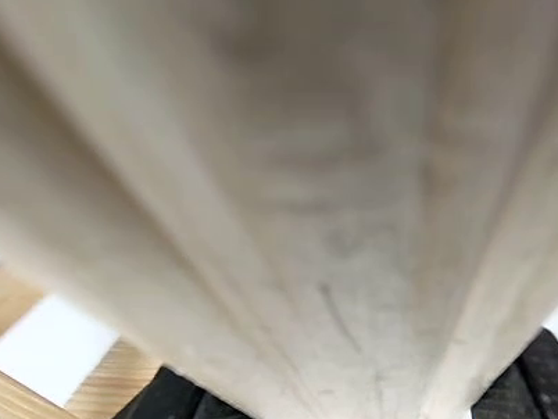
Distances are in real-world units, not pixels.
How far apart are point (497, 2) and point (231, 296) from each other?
42 millimetres

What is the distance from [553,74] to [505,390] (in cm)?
5.0

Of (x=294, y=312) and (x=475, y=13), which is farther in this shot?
(x=294, y=312)

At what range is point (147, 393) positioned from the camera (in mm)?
66

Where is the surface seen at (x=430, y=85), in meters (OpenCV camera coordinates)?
(0.013, -0.011, 0.037)

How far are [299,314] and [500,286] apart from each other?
27mm

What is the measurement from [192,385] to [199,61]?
0.157 feet

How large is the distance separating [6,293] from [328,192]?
0.204 meters

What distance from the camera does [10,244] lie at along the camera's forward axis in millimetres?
53

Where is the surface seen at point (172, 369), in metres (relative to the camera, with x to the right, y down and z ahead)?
(-0.017, 0.026, 0.069)

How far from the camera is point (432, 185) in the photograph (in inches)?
1.66

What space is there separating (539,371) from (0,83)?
73 mm

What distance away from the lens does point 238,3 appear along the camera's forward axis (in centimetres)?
3.7

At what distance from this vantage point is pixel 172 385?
6.6cm

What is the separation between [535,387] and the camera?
2.13 inches

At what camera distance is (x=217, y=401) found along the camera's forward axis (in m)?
0.066

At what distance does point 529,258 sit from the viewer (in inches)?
1.89

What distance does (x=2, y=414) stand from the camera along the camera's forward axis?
18.3cm

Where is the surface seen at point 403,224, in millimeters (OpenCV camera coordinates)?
(13, 1, 45)
